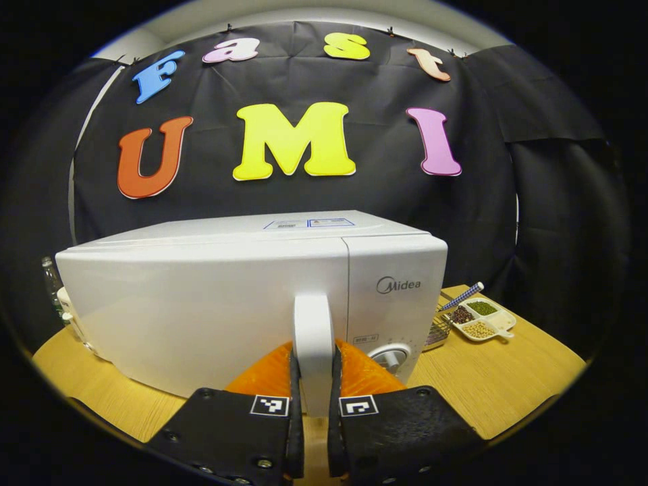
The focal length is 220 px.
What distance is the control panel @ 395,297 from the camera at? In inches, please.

5.2 inches

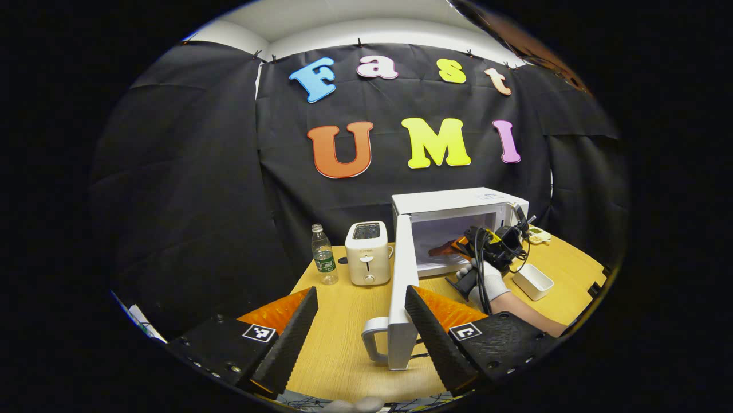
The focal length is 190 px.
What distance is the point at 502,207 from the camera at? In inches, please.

16.3 inches

